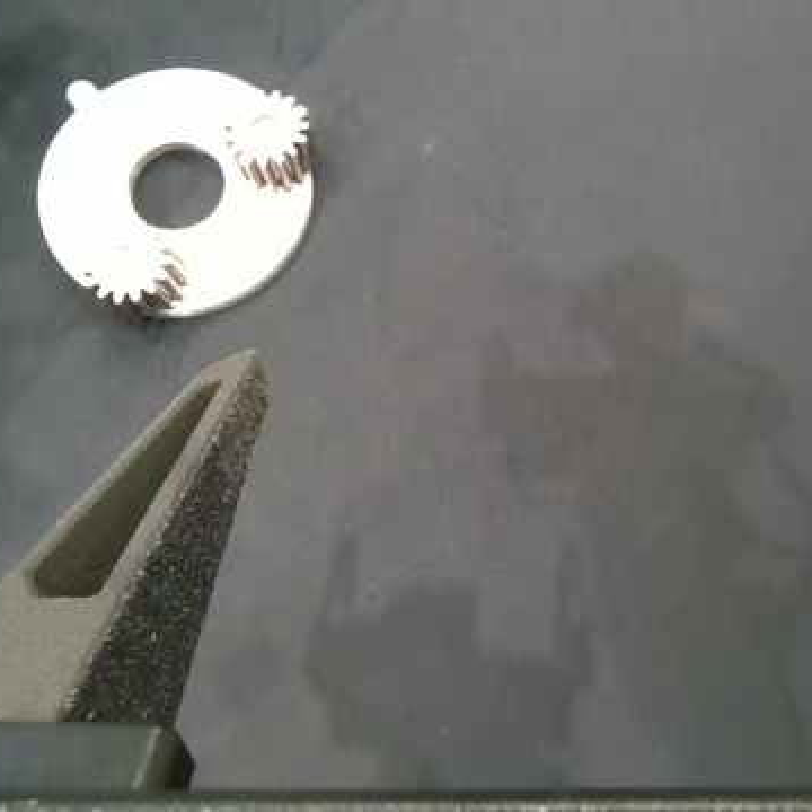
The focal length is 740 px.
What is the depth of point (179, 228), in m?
0.379
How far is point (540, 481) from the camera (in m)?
0.363
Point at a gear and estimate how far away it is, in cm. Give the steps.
Location: (274, 149)
Edges: (250, 112), (303, 176)
Apparent span = √((303 - 250)² + (176 - 112)²) = 83 px
True span ≈ 4.2 cm
Distance = focal length · true span / apparent span = 740 · 4.2 / 83 = 37.4 cm
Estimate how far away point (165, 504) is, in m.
0.090
